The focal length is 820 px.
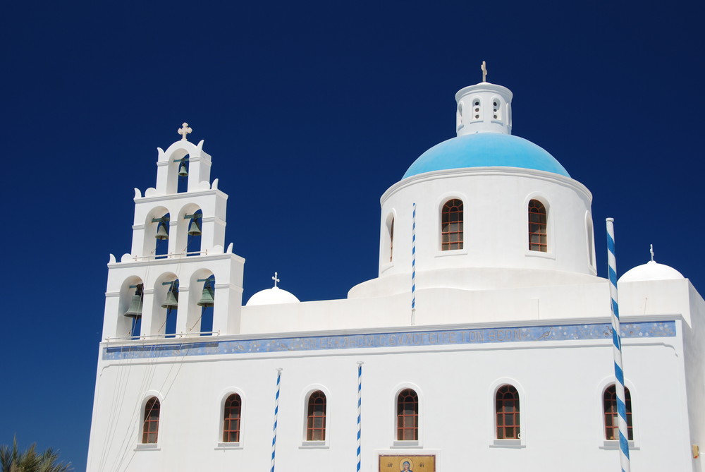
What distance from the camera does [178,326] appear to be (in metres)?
18.5

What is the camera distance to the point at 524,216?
19000mm

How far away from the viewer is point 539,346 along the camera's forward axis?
15398mm

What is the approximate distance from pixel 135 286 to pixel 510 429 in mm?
9479

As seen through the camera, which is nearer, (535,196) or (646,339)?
(646,339)

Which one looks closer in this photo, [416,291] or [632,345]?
[632,345]

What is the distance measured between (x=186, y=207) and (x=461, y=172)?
6539 mm

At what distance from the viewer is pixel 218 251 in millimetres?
18672

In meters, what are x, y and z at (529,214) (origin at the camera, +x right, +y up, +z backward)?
(4.13, 0.51, -19.28)

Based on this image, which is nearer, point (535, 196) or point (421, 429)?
point (421, 429)

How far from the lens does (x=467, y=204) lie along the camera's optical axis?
19.2 m

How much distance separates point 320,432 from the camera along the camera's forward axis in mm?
16750

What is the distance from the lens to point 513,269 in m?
18.2

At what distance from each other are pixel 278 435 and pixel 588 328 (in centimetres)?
653

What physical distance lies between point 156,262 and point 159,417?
354 cm

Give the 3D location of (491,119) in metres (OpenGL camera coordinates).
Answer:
(3.73, 3.12, -22.09)

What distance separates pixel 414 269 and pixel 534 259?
2.71 m

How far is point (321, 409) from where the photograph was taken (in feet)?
55.5

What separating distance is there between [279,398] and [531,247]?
670 cm

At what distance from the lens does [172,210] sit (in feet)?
63.9

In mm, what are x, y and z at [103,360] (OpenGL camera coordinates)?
(-5661, -2834, -18734)
